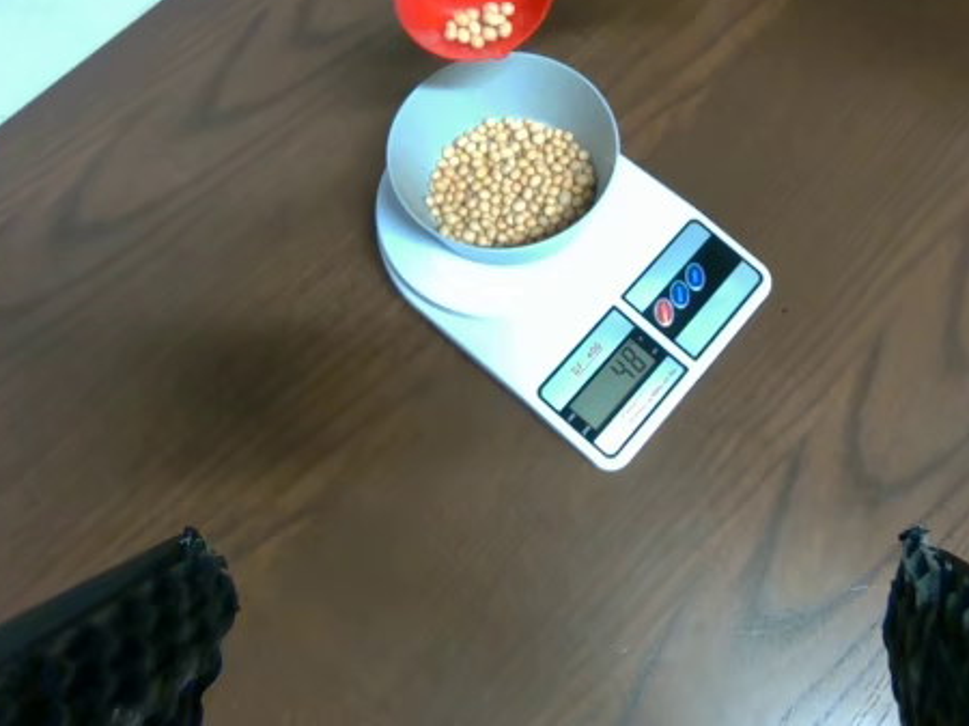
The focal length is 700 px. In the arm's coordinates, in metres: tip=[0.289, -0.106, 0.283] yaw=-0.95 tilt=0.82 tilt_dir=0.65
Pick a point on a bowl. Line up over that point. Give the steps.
Bowl: pixel (526, 87)
Spot straight below the gripper: (573, 600)
Gap right in the image ~ -0.027 m
Gap up in the image ~ 0.271 m
Image right, in the arm's axes = (cos(yaw), sin(yaw)) = (cos(-0.95), sin(-0.95)) = (0.582, -0.813)
Image up, in the arm's axes = (-sin(yaw), cos(yaw)) = (0.813, 0.582)
Move = gap right * image right + gap up * image up = -0.027 * (0.582, -0.813) + 0.271 * (0.813, 0.582) = (0.205, 0.180) m
Target = tip + move = (0.289, -0.106) + (0.205, 0.180) = (0.494, 0.074) m
Length of the move = sqrt(0.205**2 + 0.180**2) = 0.273 m
Lined up already (within 0.02 m)? 0.273 >= 0.02, so no
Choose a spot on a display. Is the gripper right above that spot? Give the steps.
Display: pixel (627, 367)
Spot straight below the gripper: (573, 600)
Gap right in the image ~ 0.030 m
Gap up in the image ~ 0.123 m
Image right, in the arm's axes = (cos(yaw), sin(yaw)) = (cos(-0.95), sin(-0.95)) = (0.582, -0.813)
Image up, in the arm's axes = (-sin(yaw), cos(yaw)) = (0.813, 0.582)
Move = gap right * image right + gap up * image up = 0.030 * (0.582, -0.813) + 0.123 * (0.813, 0.582) = (0.117, 0.047) m
Target = tip + move = (0.289, -0.106) + (0.117, 0.047) = (0.406, -0.059) m
Length of the move = sqrt(0.117**2 + 0.047**2) = 0.126 m
Lined up (within 0.02 m)? 0.126 >= 0.02, so no
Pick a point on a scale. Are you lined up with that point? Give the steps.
Scale: pixel (597, 326)
Spot straight below the gripper: (573, 600)
Gap right in the image ~ 0.013 m
Gap up in the image ~ 0.146 m
Image right, in the arm's axes = (cos(yaw), sin(yaw)) = (cos(-0.95), sin(-0.95)) = (0.582, -0.813)
Image up, in the arm's axes = (-sin(yaw), cos(yaw)) = (0.813, 0.582)
Move = gap right * image right + gap up * image up = 0.013 * (0.582, -0.813) + 0.146 * (0.813, 0.582) = (0.126, 0.074) m
Target = tip + move = (0.289, -0.106) + (0.126, 0.074) = (0.415, -0.032) m
Length of the move = sqrt(0.126**2 + 0.074**2) = 0.146 m
Lined up (within 0.02 m)? 0.146 >= 0.02, so no
